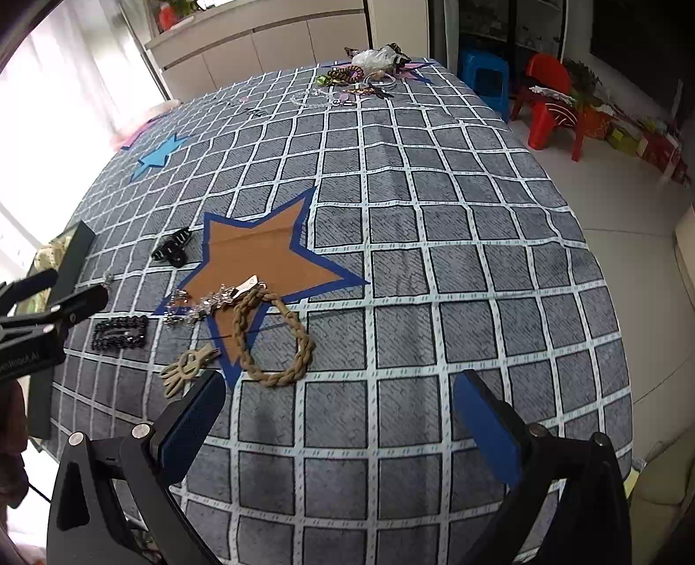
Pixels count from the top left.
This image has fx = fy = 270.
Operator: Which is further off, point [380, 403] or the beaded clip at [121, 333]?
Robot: the beaded clip at [121, 333]
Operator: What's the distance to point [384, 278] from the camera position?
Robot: 0.167 m
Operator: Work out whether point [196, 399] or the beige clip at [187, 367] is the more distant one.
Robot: the beige clip at [187, 367]
